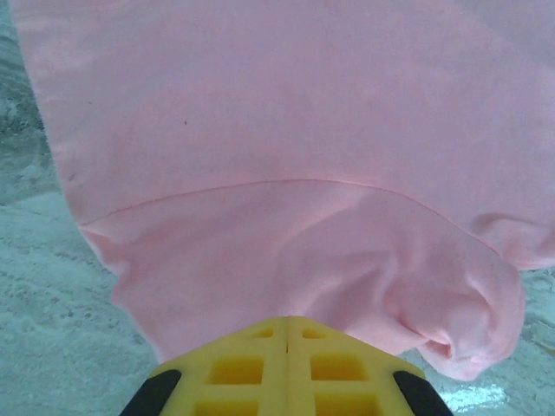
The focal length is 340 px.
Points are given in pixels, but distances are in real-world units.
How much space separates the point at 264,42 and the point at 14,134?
5.40 inches

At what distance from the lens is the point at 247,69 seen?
0.596 feet

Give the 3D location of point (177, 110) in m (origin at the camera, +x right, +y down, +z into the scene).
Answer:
(-0.054, -0.051, 0.177)

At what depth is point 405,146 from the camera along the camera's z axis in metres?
0.181

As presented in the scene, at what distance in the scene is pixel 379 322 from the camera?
6.37 inches

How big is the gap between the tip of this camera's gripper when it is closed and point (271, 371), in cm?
3.0

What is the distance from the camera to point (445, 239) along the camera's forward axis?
0.575 ft

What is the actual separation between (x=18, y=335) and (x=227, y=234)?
109 millimetres

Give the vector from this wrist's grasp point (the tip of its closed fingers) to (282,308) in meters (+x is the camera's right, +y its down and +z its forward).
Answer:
(-0.001, 0.014, 0.074)

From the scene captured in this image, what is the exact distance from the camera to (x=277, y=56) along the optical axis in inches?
7.22

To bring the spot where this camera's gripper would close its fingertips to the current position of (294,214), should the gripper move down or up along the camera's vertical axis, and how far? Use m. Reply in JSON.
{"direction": "up", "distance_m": 0.032}

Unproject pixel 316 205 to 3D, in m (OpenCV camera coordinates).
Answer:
(0.018, -0.001, 0.175)

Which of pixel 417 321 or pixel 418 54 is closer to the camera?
pixel 417 321

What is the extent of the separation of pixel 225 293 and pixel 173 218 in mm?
45

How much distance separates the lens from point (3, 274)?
162 millimetres

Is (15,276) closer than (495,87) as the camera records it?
Yes

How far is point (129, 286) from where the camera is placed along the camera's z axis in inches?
6.48

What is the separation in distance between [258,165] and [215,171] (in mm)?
22

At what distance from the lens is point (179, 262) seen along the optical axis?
16.7cm

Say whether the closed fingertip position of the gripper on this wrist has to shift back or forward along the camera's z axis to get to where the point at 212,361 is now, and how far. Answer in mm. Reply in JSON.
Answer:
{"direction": "back", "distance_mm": 25}

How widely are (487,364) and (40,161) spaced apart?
241 millimetres

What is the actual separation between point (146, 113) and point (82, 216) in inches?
2.40

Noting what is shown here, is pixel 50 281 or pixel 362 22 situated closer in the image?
pixel 50 281

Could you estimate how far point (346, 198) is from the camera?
0.176 meters

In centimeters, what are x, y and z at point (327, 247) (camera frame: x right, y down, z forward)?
(2.3, 2.0, 17.3)
